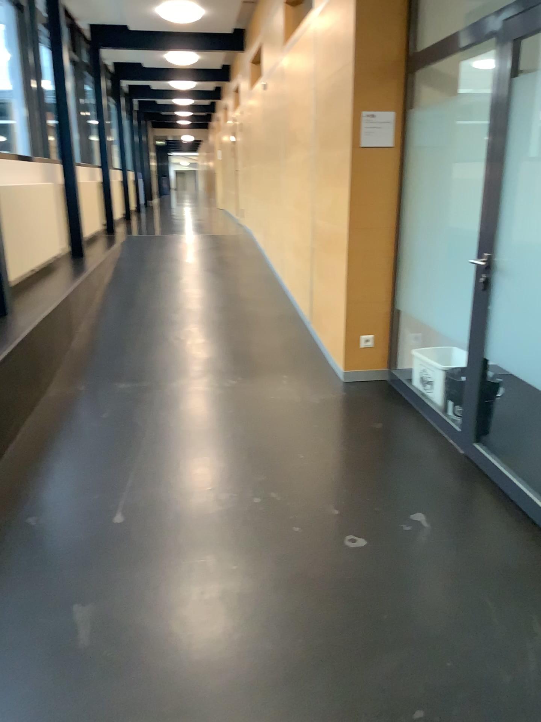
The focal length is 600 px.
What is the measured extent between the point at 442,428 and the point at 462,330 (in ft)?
1.83

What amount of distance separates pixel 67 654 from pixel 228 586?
56cm

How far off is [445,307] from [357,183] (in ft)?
3.35

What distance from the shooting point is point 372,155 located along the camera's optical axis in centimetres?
380

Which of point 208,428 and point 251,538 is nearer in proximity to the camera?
point 251,538

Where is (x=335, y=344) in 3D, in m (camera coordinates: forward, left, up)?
(4.24, -0.47, 0.06)

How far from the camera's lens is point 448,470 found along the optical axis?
2934 millimetres

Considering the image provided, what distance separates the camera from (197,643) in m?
1.85

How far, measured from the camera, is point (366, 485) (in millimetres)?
2803

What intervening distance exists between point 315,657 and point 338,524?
0.74 meters

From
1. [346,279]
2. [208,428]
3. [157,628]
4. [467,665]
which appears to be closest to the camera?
[467,665]

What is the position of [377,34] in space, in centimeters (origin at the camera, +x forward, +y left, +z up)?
(362, -66, 193)

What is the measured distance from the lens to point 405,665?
1757 mm

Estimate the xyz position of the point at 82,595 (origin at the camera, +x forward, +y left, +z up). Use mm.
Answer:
(2057, 645, -831)

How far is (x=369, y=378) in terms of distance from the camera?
4.18 m

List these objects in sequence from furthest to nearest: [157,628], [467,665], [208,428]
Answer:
[208,428], [157,628], [467,665]

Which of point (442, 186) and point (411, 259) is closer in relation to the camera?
point (442, 186)

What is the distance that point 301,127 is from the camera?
15.7ft

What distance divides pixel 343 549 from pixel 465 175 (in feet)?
7.06

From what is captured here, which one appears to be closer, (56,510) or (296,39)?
(56,510)

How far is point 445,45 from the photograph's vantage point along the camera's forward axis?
3.09 metres

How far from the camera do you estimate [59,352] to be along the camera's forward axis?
451 cm

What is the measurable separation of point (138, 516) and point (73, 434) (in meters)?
0.99
